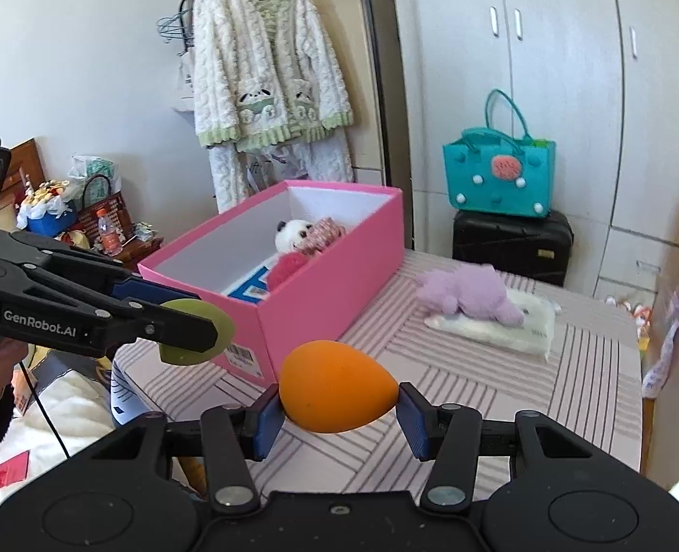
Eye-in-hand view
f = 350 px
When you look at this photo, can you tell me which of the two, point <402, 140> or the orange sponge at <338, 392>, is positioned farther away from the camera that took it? Point <402, 140>
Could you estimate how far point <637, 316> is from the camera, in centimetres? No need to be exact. 87 centimetres
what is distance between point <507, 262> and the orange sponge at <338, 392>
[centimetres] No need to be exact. 93 centimetres
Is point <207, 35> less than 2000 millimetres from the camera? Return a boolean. True
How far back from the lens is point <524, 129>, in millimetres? 914 millimetres
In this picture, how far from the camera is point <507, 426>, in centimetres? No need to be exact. 8 centimetres
